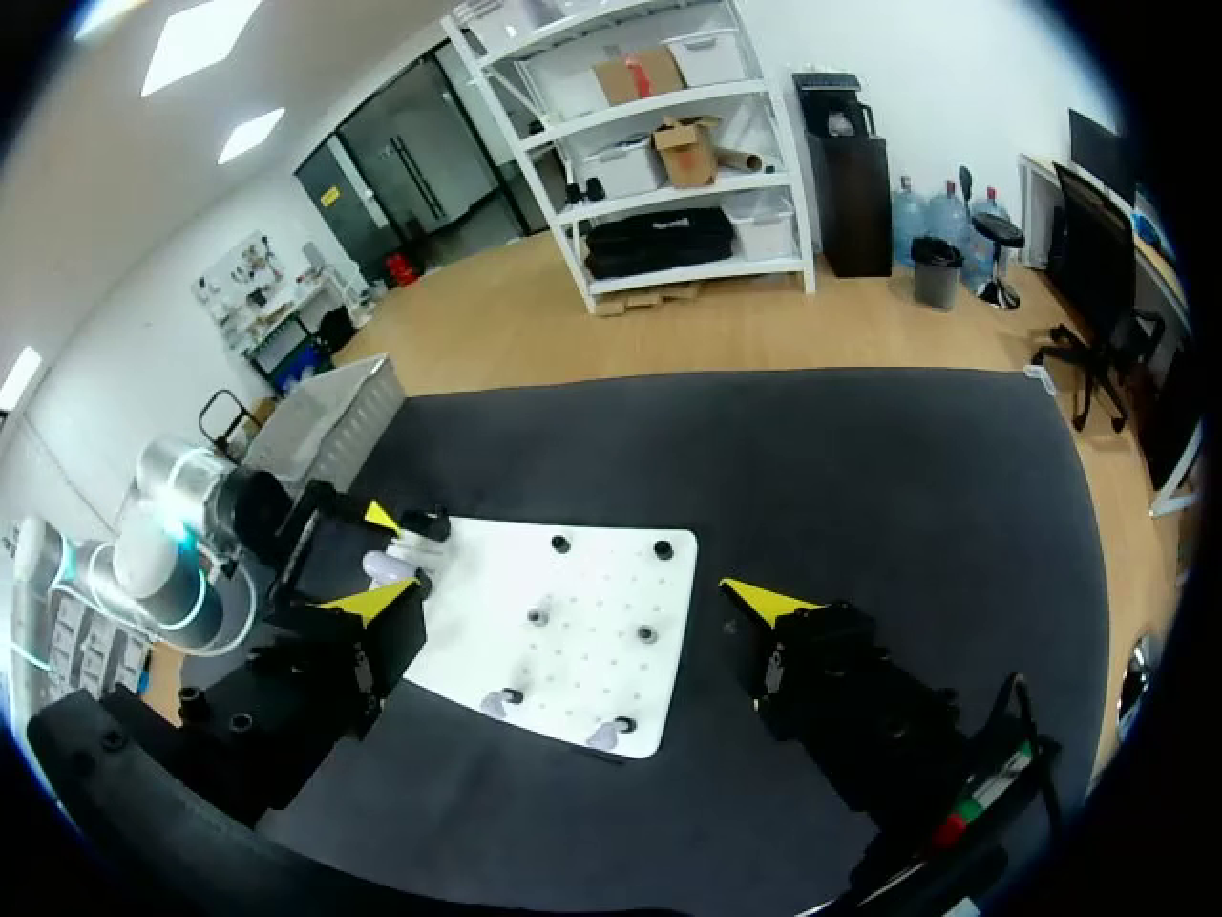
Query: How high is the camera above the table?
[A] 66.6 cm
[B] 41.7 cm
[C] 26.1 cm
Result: [C]
